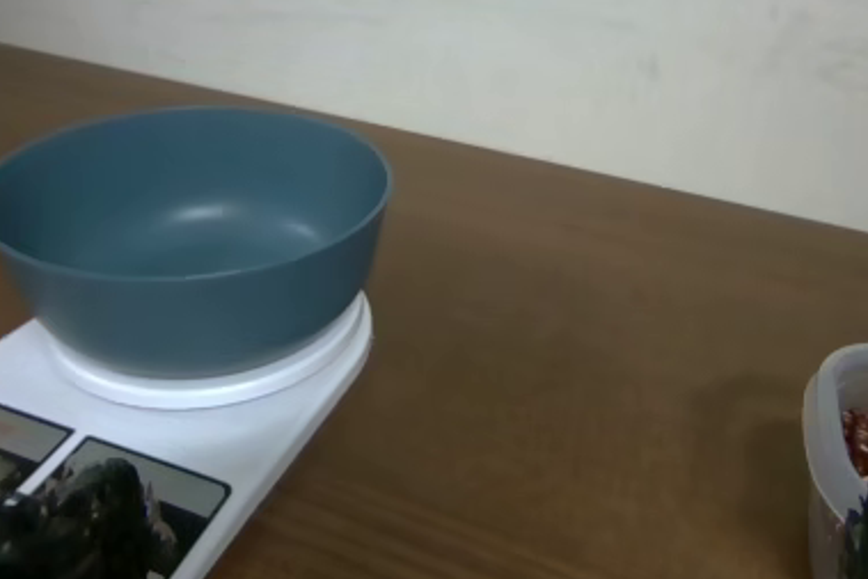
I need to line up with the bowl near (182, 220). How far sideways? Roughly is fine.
18 centimetres left
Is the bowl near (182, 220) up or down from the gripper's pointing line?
down
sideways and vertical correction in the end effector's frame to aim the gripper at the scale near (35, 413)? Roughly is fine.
20 centimetres left, then 12 centimetres down
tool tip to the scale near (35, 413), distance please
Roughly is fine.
29 centimetres
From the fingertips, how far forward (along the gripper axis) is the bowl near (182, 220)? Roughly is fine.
29 centimetres
